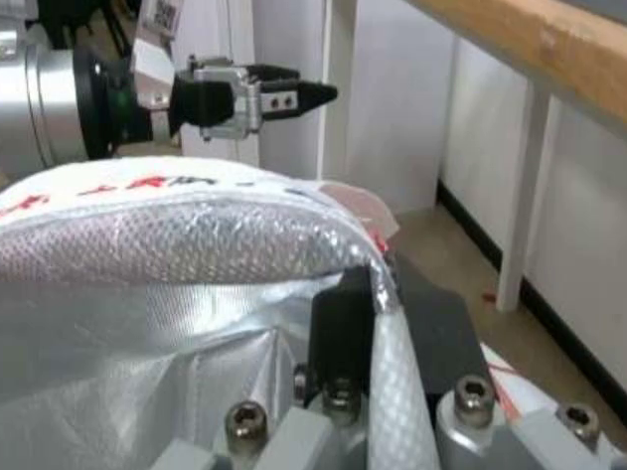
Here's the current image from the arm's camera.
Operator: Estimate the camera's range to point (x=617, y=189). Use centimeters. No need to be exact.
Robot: 96
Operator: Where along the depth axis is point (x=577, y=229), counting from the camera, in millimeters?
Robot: 1072
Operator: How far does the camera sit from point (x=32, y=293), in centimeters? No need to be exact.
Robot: 14
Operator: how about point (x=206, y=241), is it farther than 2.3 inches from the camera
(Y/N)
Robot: Y.
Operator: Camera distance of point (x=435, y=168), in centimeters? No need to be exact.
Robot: 160
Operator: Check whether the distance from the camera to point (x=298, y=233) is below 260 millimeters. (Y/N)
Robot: Y.
